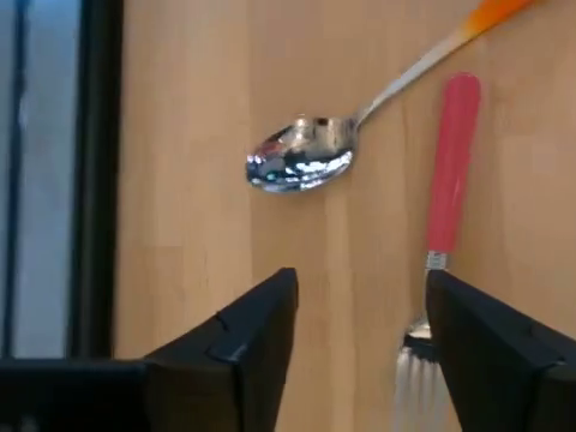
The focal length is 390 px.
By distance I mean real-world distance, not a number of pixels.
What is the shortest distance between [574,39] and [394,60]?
8.9cm

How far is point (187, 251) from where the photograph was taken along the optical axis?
0.805 ft

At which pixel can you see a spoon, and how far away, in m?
(299, 156), 0.214 m

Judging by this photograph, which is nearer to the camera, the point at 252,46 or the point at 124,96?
the point at 252,46

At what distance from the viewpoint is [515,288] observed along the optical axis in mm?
176

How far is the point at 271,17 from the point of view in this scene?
24.4 cm

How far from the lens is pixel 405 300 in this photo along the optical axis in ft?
0.637

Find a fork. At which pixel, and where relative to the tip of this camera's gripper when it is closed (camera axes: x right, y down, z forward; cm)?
[450, 156], offset (6.2, -5.1, 8.3)

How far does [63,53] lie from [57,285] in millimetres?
159

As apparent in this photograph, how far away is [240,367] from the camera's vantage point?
0.199 feet

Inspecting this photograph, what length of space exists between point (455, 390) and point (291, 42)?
214 millimetres

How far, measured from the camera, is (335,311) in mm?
207

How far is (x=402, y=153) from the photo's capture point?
8.03 inches

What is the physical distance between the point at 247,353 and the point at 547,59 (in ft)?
0.681

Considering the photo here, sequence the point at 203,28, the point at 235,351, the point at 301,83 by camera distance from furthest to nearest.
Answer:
1. the point at 203,28
2. the point at 301,83
3. the point at 235,351

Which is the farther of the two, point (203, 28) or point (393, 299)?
point (203, 28)

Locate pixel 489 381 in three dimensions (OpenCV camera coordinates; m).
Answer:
(0.038, 0.031, 0.068)

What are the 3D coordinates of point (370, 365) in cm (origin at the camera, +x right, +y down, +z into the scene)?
(4.3, 7.7, 19.7)

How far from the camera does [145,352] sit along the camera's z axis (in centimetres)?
24.8
